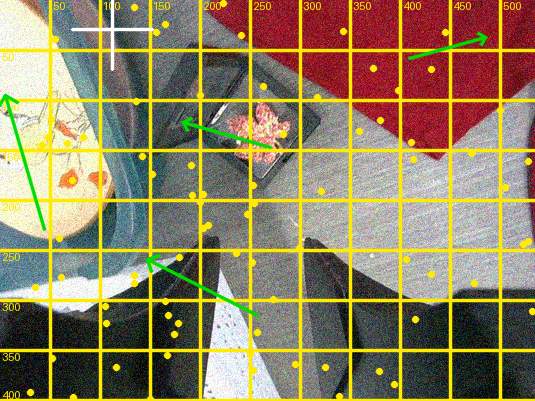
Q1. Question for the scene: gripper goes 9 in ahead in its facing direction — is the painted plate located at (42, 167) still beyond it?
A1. No.

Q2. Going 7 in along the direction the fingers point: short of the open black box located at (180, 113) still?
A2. No.

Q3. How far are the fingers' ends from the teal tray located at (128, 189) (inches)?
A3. Approx. 3.7 in.

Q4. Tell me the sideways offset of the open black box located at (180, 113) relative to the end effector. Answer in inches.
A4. 1.8 in left.

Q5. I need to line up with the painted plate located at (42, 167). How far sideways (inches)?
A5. 7.7 in left.

